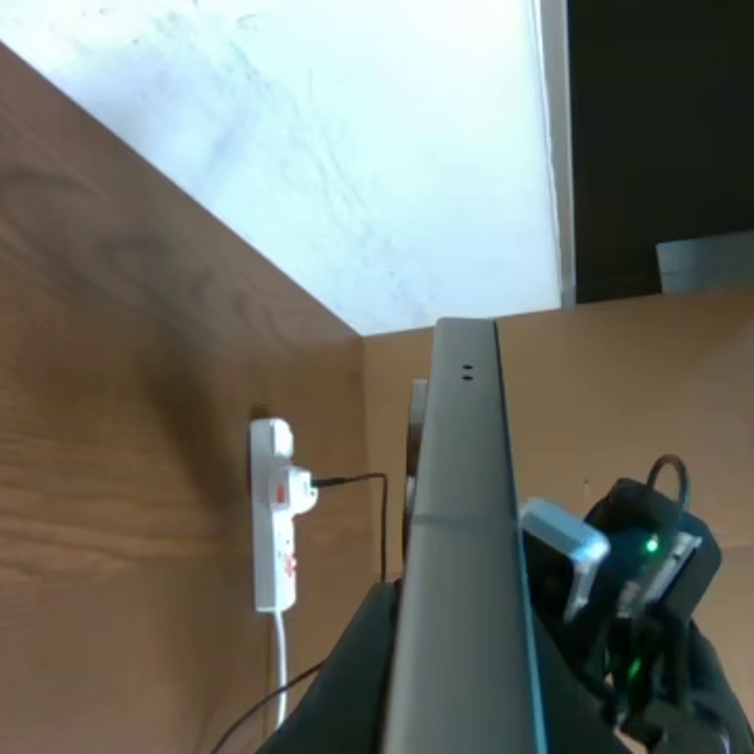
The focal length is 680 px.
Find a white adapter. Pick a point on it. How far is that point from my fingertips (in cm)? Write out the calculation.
Where the fingertips would meet: pixel (442, 618), depth ≈ 9.5 cm
White adapter: pixel (283, 493), depth ≈ 71.4 cm
Forward = object depth − fingertip depth = 71.4 − 9.5 = 61.9 cm
Right of the fingertips ≈ -17.3 cm
Down from the fingertips ≈ 8.8 cm
Straight-line distance = √(forward² + right² + down²) = √(61.9² + (-17.3)² + 8.8²) = 64.9 cm
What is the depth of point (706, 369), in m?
1.04
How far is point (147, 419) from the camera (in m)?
0.57
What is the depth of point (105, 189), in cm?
54.7
